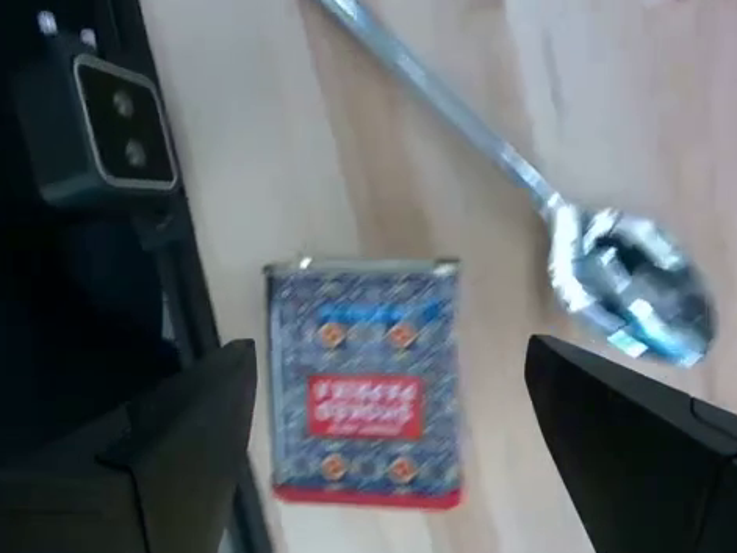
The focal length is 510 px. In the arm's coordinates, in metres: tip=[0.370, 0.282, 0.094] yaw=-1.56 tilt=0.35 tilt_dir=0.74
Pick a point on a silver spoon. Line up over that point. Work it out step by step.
Silver spoon: pixel (625, 298)
Going straight down, the gripper lands at: (426, 322)
Offset right in the picture ~ 0.065 m
Offset up in the picture ~ 0.006 m
Picture right, in the arm's axes = (cos(yaw), sin(yaw)) = (cos(-1.56), sin(-1.56)) = (0.011, -1.000)
Picture up, in the arm's axes = (-sin(yaw), cos(yaw)) = (1.000, 0.011)
Move = offset right * picture right + offset up * picture up = 0.065 * (0.011, -1.000) + 0.006 * (1.000, 0.011) = (0.007, -0.065) m
Goal = tip + move = (0.370, 0.282) + (0.007, -0.065) = (0.377, 0.217) m
Distance to move = sqrt(0.007**2 + (-0.065)**2) = 0.065 m
Lined up already (within 0.02 m)? 0.065 >= 0.02, so no
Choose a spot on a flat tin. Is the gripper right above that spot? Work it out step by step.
Flat tin: pixel (365, 384)
Going straight down, the gripper lands at: (426, 322)
Offset right in the picture ~ -0.019 m
Offset up in the picture ~ -0.020 m
Picture right, in the arm's axes = (cos(yaw), sin(yaw)) = (cos(-1.56), sin(-1.56)) = (0.011, -1.000)
Picture up, in the arm's axes = (-sin(yaw), cos(yaw)) = (1.000, 0.011)
Move = offset right * picture right + offset up * picture up = -0.019 * (0.011, -1.000) + (-0.020) * (1.000, 0.011) = (-0.020, 0.019) m
Goal = tip + move = (0.370, 0.282) + (-0.020, 0.019) = (0.350, 0.301) m
Distance to move = sqrt((-0.020)**2 + 0.019**2) = 0.028 m
Lined up (within 0.02 m)? 0.028 >= 0.02, so no
